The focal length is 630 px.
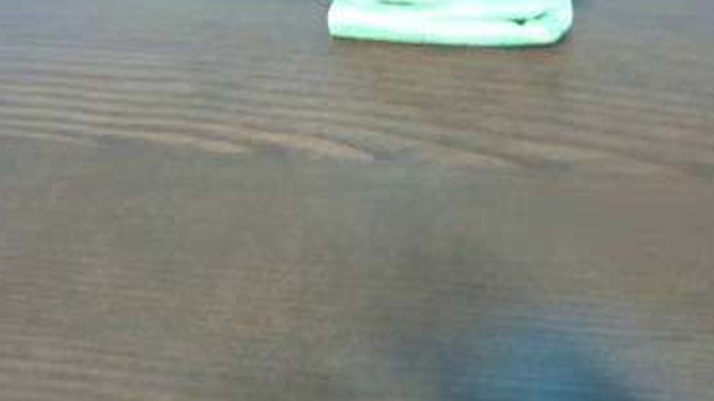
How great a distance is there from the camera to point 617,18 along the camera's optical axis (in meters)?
0.40

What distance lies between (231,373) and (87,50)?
0.24m

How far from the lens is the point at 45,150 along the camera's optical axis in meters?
0.34

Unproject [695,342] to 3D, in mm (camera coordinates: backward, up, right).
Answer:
(-230, -57, 136)

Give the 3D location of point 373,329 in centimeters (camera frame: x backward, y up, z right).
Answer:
(-24.8, -5.1, 0.7)

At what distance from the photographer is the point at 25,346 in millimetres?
256

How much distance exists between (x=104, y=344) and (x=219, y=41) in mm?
207

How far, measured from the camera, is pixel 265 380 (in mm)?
237

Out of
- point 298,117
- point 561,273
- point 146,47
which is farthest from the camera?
point 146,47

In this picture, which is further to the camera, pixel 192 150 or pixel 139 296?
pixel 192 150

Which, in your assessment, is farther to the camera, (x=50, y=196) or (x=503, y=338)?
(x=50, y=196)

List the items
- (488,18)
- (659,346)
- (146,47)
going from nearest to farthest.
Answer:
(659,346) → (488,18) → (146,47)

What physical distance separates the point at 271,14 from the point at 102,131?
132mm

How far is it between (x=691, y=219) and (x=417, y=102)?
15.5 centimetres

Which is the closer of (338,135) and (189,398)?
(189,398)

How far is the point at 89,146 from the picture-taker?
1.101 feet

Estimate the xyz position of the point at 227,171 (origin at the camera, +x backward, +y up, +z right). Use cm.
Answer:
(-31.6, 1.3, -6.1)

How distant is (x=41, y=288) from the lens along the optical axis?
275 millimetres

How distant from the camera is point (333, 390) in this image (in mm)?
231

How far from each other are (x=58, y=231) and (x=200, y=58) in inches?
5.33

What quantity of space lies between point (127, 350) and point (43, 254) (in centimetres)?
6.8

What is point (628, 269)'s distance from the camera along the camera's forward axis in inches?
10.12

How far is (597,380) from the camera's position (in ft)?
0.73
